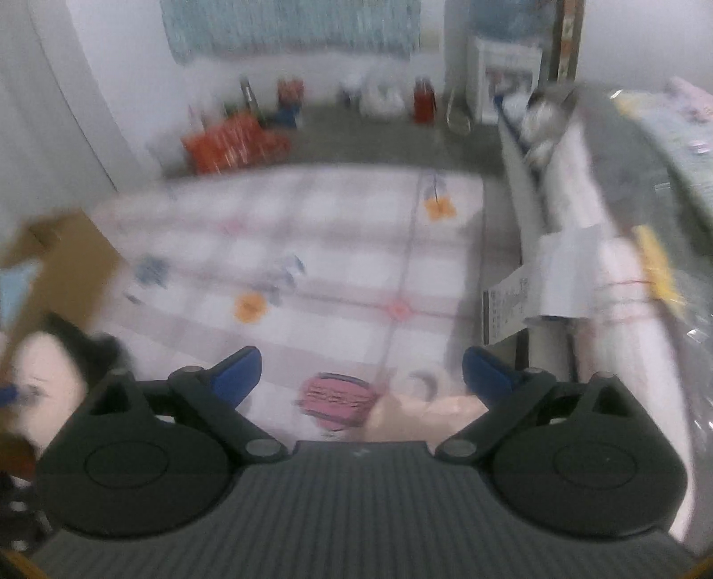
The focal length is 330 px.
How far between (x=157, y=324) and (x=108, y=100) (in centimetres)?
163.6

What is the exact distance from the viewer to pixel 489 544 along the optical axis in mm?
34

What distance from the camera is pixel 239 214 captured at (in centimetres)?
41.5

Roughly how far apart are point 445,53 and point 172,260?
1.362 m

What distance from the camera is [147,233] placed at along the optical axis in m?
0.429

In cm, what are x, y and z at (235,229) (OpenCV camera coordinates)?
(-16.3, -7.2, 40.1)

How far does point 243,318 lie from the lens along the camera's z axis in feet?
1.074

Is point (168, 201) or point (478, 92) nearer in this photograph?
point (168, 201)

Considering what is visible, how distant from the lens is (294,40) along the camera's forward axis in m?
1.156

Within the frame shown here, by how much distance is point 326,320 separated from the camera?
311mm

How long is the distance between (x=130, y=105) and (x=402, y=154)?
1.377 meters

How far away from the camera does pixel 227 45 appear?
110.8 cm

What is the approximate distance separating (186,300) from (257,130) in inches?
52.69

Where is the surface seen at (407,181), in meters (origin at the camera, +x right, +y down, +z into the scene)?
(0.056, -0.130, 0.399)

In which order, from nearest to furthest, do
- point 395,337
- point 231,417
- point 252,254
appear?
1. point 231,417
2. point 395,337
3. point 252,254

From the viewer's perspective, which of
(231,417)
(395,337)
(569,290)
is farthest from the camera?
(395,337)

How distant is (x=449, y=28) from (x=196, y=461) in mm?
1533

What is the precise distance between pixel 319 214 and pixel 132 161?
1535 mm

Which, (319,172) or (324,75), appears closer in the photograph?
(319,172)

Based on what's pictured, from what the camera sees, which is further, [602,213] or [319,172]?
[319,172]

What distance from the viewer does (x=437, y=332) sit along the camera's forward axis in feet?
0.929

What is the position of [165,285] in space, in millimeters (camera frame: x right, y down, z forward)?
(-245, 0, 364)

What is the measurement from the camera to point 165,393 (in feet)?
0.249
